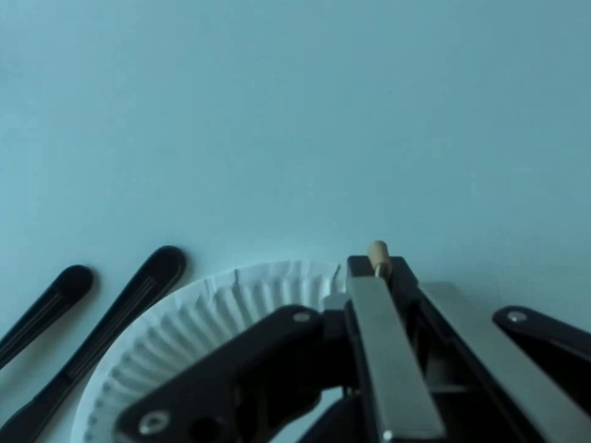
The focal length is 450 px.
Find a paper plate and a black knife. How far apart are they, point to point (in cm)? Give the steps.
Paper plate: at (202, 315), depth ~ 21.0 cm
Black knife: at (160, 271), depth ~ 22.3 cm
Offset across the image ~ 3.0 cm
Depth offset = 22.3 - 21.0 = 1.3 cm
Straight-line distance = sqrt(offset across the image**2 + depth offset**2) = sqrt(3.0**2 + 1.3**2) = 3.3 cm
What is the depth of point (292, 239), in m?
0.217
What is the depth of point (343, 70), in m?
0.206
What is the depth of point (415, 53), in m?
0.201
